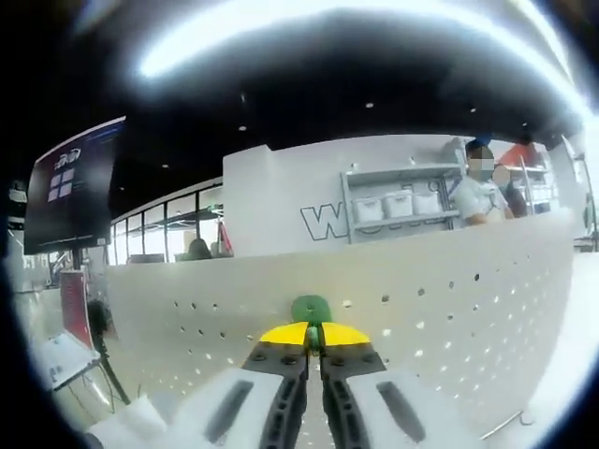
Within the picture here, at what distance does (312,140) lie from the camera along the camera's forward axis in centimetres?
274.5

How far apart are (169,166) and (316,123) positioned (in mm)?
2526

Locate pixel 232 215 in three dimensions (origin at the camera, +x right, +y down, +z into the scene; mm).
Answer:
(-1113, -201, 2630)

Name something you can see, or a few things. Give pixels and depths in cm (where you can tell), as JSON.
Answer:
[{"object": "perforated plate", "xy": [421, 309], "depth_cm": 11.2}, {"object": "dark screen", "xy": [70, 182]}]

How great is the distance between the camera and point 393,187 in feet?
8.067

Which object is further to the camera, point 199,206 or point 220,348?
point 199,206

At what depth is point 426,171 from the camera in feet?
6.693

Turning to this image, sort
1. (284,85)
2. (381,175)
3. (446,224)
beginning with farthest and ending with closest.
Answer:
(446,224)
(381,175)
(284,85)

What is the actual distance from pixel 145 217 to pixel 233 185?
3.437 meters

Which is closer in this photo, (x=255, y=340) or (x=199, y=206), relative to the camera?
(x=255, y=340)

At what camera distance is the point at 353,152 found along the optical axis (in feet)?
8.624

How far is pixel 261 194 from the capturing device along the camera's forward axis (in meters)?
2.621

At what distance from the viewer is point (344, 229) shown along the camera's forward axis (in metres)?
2.592

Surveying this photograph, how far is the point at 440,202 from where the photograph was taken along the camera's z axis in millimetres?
2348

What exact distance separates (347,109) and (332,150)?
67.6 centimetres

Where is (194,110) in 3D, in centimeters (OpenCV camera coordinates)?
(-137.7, -139.7, 170.4)

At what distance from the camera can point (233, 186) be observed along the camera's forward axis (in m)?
2.673

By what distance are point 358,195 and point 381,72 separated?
1.585 meters
